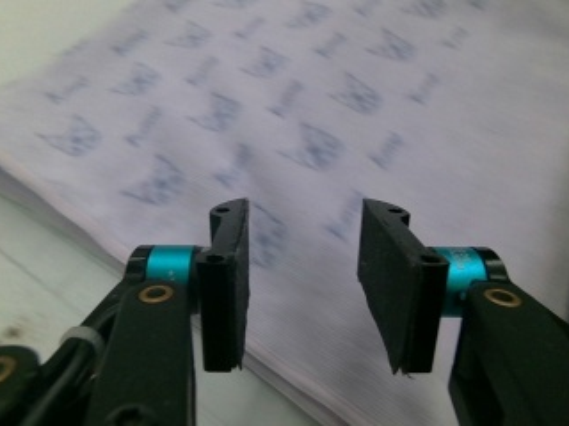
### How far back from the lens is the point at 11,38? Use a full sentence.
The point at 11,38 has a depth from the camera of 0.267 metres.

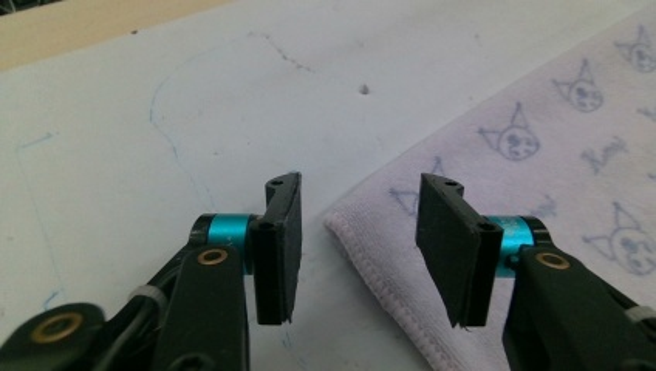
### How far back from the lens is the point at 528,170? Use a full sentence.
The point at 528,170 has a depth from the camera of 0.151 metres.

